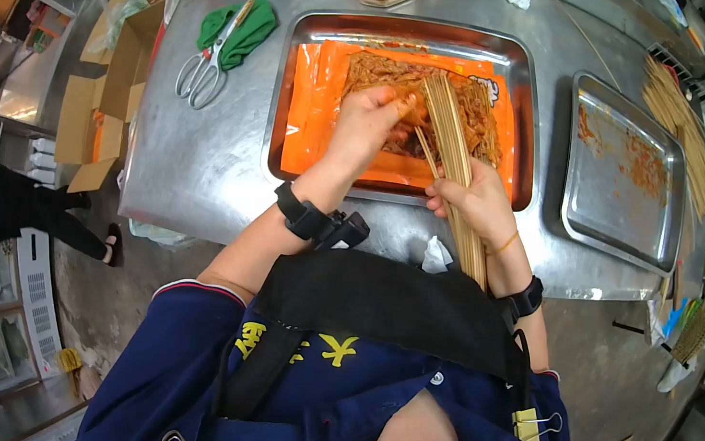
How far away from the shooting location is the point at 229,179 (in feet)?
1.43

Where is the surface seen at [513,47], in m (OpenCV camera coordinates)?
(0.270, -0.276, 0.370)

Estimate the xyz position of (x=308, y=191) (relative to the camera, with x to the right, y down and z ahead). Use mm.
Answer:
(-43, -28, 282)

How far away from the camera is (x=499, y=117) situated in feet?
1.25

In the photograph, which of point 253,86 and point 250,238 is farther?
point 253,86

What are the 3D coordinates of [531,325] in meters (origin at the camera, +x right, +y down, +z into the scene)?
(0.209, 0.123, 0.283)

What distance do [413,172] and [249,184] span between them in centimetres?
24.5

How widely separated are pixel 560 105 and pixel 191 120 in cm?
65.1

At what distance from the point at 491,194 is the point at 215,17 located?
53.3cm

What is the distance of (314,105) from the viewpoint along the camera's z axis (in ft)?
1.38

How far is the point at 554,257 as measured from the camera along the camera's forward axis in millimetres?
391

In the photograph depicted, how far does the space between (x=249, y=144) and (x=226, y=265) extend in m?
0.23

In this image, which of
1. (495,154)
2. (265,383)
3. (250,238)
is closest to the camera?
(265,383)

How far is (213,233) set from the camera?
44.6 cm

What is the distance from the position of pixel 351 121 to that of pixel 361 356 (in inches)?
8.26

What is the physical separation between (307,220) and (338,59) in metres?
0.27

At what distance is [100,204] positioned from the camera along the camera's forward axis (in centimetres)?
122.9

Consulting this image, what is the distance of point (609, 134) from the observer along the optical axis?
37.8 cm

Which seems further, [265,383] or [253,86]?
[253,86]

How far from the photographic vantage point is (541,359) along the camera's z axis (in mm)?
284

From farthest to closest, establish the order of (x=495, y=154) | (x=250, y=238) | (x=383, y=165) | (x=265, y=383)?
(x=383, y=165), (x=495, y=154), (x=250, y=238), (x=265, y=383)

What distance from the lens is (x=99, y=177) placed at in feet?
2.82
